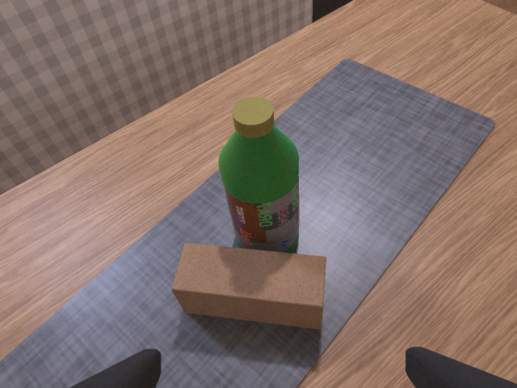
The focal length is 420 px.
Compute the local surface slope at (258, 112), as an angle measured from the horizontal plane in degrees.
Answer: 0
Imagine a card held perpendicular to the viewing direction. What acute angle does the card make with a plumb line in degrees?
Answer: 53
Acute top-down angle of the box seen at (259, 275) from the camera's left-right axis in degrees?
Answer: 9
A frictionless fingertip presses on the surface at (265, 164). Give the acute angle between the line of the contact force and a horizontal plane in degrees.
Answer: 30
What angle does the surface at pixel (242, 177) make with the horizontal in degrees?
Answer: 60
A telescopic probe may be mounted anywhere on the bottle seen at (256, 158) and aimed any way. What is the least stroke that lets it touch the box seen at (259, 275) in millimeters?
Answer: 15
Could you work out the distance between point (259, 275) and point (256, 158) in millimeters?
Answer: 103
